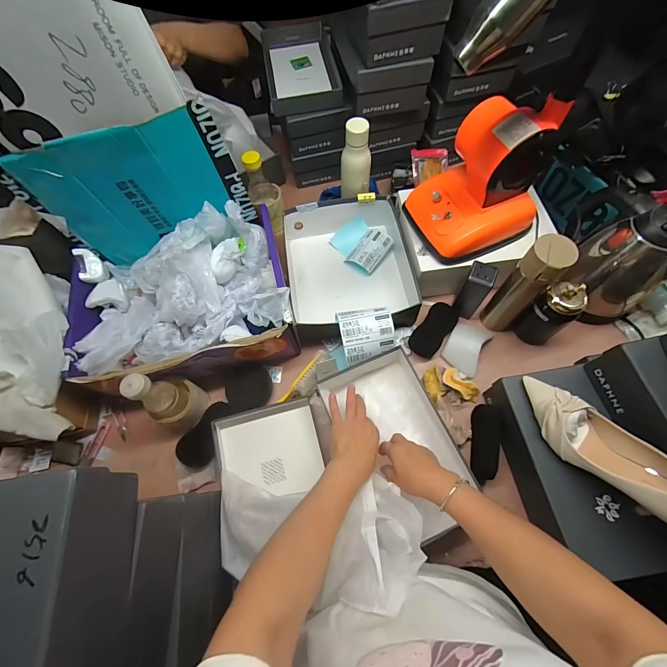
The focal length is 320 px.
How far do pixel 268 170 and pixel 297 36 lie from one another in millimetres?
350

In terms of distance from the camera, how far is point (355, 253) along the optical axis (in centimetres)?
76.0

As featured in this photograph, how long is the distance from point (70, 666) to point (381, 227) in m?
0.84

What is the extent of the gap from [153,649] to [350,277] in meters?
0.67

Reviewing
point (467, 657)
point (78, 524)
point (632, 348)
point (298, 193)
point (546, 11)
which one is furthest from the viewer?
point (298, 193)

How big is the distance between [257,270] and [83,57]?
363 millimetres

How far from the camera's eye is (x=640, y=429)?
1.557ft

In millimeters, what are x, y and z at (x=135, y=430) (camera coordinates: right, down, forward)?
(-406, 199, 662)

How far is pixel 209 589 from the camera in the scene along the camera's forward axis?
0.46 m

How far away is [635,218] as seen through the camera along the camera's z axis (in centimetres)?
53.9

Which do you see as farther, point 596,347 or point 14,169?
point 596,347

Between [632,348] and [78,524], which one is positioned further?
[632,348]

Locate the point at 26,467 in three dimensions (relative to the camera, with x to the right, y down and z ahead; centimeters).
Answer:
(-60.4, 26.4, 63.5)

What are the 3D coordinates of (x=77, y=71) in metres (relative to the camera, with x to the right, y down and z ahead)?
(-0.338, -0.346, 0.425)

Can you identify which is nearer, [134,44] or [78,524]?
[78,524]

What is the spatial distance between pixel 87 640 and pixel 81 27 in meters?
0.64

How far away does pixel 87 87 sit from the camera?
44.3 cm

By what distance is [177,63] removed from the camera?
72.9 centimetres

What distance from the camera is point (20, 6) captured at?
36.3 centimetres

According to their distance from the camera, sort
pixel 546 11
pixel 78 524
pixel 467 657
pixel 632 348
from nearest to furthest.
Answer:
pixel 467 657 < pixel 78 524 < pixel 632 348 < pixel 546 11

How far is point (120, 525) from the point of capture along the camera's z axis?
308 millimetres

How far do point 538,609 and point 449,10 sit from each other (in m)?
0.90

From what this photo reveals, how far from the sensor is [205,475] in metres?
0.61
